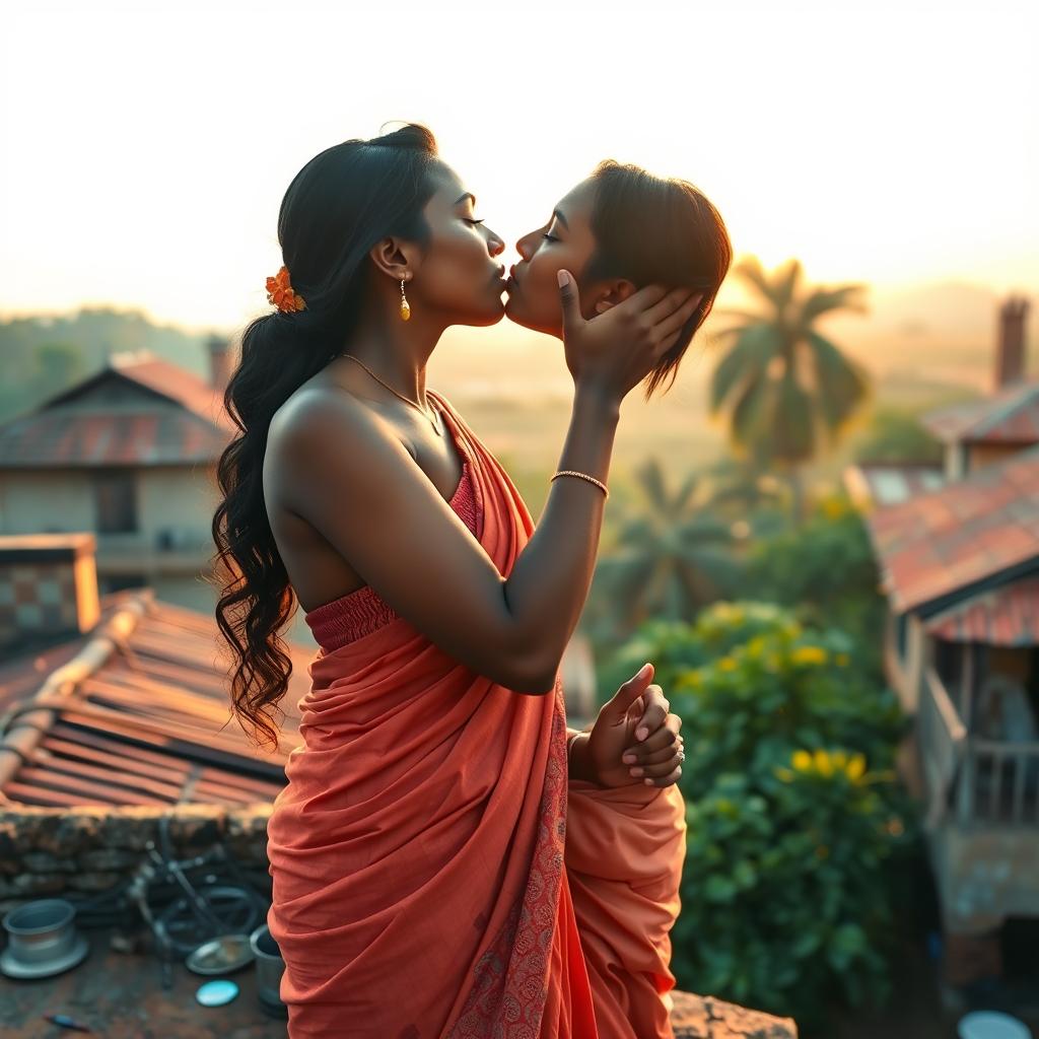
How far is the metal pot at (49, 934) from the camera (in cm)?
339.6
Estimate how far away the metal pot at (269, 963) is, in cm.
313.9
